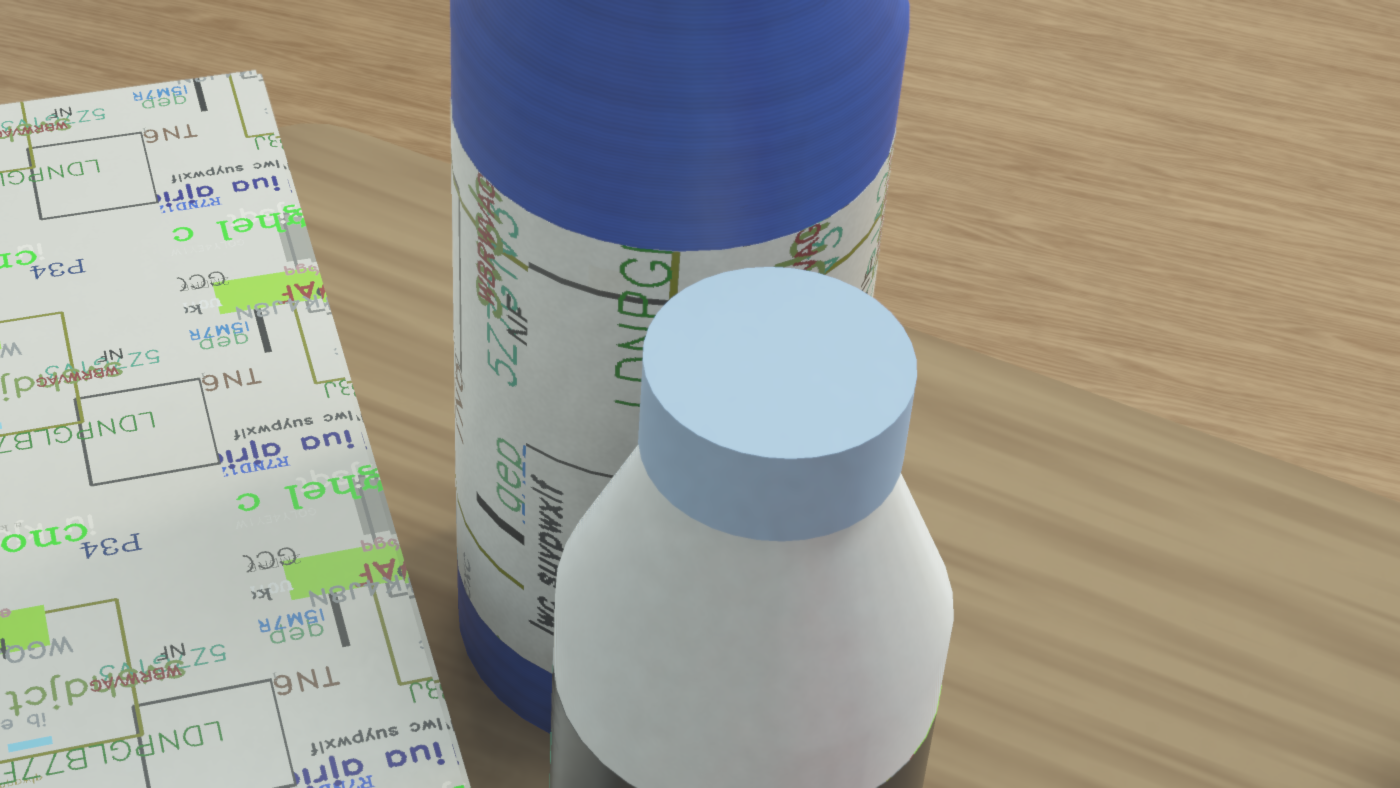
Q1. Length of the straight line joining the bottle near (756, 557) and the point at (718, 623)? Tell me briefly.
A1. That's roughly 9mm.

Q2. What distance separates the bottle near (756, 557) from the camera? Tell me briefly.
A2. It's about 290mm away.

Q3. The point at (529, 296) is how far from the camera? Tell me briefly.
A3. Approximately 348mm.

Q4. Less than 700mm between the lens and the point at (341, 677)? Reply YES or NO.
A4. YES

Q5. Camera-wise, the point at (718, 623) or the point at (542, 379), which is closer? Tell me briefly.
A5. The closer one is the point at (718, 623).

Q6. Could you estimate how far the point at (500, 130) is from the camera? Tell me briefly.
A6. Depth: 334mm.

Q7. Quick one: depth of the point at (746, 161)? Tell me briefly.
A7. It's about 326mm away.

